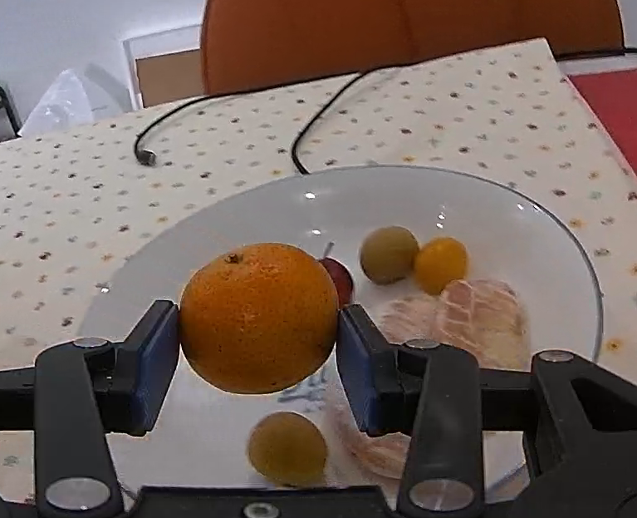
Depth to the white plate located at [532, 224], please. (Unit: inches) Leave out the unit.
10.1
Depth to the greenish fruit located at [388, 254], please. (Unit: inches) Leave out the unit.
11.1
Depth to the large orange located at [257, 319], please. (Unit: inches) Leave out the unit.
5.0
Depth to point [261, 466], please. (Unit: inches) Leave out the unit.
8.0
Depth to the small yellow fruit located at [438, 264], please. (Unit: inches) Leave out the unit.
10.6
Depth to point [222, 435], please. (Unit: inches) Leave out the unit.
9.3
